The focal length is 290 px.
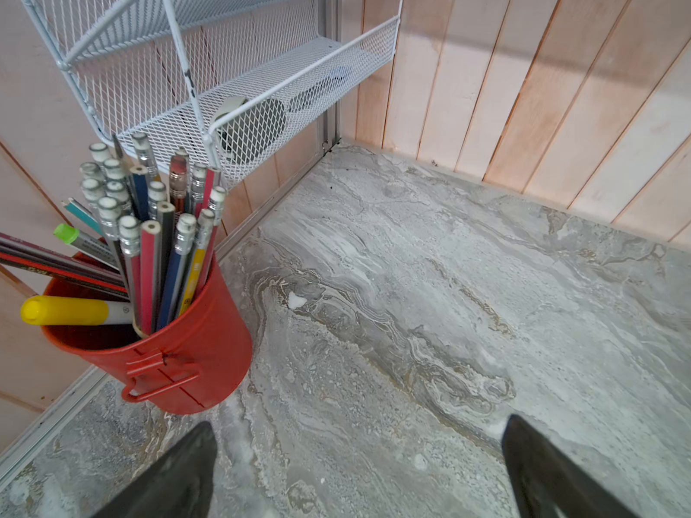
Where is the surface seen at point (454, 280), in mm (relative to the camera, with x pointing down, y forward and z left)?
(24, 335, -129)

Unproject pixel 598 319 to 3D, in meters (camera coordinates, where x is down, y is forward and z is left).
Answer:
(0.063, 0.304, -0.279)

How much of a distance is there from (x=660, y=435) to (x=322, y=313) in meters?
0.318

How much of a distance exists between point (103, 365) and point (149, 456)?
107 millimetres

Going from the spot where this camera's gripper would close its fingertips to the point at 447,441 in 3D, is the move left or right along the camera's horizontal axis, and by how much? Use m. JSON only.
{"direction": "right", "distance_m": 0.080}

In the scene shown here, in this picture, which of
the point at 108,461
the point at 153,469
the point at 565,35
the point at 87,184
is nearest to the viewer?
the point at 153,469

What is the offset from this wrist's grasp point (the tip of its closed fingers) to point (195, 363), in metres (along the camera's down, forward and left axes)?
(0.014, 0.106, 0.105)

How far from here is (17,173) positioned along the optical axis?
210 mm

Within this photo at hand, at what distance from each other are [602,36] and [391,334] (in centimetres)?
40.0

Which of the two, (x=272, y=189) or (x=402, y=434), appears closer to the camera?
(x=402, y=434)

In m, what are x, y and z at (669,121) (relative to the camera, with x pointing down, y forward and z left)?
(-0.156, 0.335, -0.392)

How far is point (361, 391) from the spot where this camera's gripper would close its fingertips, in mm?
174

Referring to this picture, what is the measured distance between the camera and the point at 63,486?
216mm

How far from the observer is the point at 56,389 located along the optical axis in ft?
0.833

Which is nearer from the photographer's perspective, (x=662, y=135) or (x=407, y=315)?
(x=407, y=315)

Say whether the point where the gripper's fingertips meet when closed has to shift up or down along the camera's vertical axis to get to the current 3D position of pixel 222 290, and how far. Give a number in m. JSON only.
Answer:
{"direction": "up", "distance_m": 0.031}

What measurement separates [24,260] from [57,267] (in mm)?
12

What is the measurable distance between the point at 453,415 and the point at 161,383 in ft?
0.735

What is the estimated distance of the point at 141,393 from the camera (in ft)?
0.633

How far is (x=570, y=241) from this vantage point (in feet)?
1.233

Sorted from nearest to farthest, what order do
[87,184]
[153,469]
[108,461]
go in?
[153,469]
[87,184]
[108,461]

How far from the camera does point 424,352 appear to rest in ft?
0.921

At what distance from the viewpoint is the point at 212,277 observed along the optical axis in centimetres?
19.4

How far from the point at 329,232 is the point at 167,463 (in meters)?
0.315

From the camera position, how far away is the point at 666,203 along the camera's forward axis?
0.383 metres

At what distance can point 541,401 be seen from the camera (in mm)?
252

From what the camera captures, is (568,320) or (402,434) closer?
(402,434)
